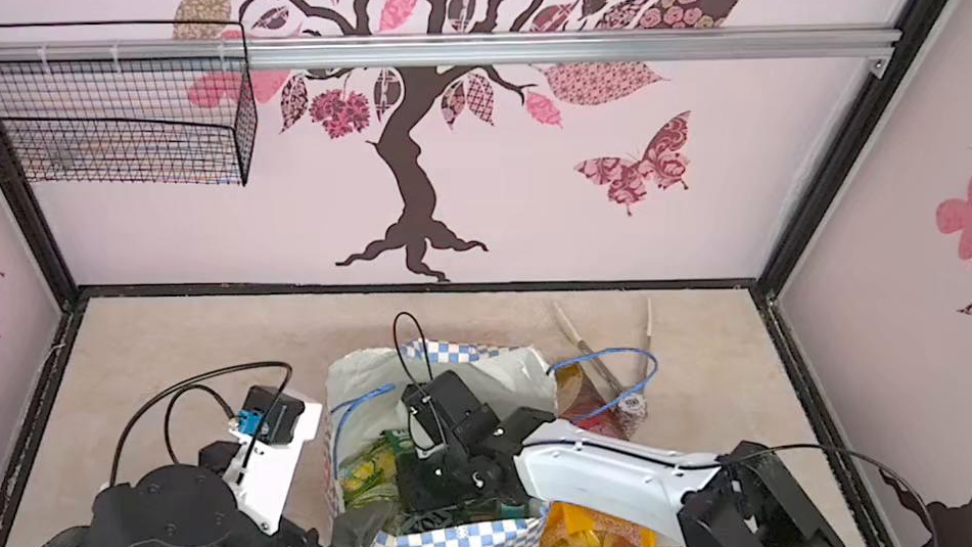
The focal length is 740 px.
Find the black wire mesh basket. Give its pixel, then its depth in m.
(108, 96), 0.957 m
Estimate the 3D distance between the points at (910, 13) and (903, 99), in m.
0.111
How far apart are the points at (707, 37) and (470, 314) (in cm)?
51.0
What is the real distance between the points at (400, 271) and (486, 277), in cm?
14.6
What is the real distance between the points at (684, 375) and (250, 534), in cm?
83.3
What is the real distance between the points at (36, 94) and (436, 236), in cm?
60.9
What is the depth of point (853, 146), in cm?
103.7
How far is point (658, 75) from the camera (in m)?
1.005
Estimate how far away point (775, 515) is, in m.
0.553
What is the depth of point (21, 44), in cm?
93.0
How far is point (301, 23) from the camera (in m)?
0.938
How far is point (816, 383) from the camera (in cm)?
116.4
